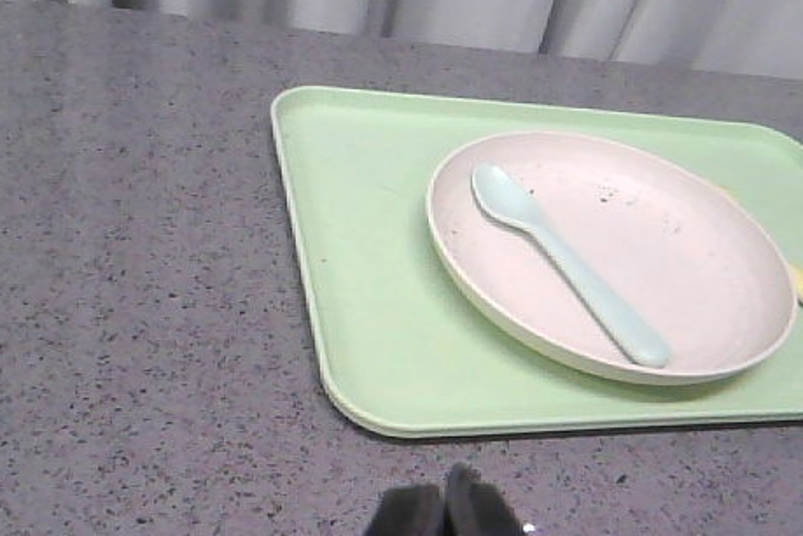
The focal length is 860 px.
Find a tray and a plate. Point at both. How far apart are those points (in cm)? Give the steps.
Tray: pixel (413, 363), depth: about 38.7 cm
Plate: pixel (662, 233), depth: about 50.0 cm
Offset in the image plane: about 15.9 cm
Depth offset = 50.0 - 38.7 = 11.3 cm
Straight-line distance = sqrt(offset in the image plane^2 + depth offset^2) = sqrt(15.9^2 + 11.3^2) = 19.5 cm
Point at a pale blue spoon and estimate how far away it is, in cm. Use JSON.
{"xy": [499, 193], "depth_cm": 47.8}
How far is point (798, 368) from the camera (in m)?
0.447
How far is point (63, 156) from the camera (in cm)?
43.9
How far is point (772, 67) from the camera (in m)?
0.730
